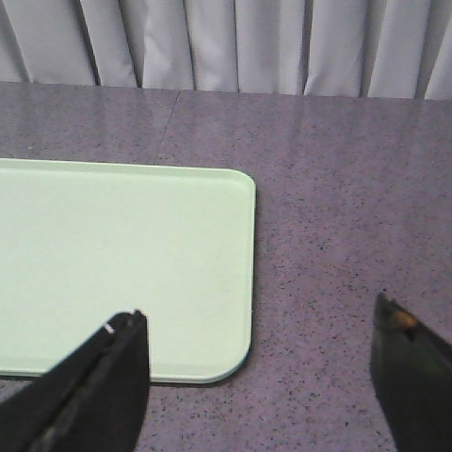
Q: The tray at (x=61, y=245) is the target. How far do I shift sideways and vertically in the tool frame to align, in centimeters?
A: You'd move 17.5 centimeters left and 10.4 centimeters down.
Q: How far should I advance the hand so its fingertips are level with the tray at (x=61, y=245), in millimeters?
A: It's 288 millimeters.
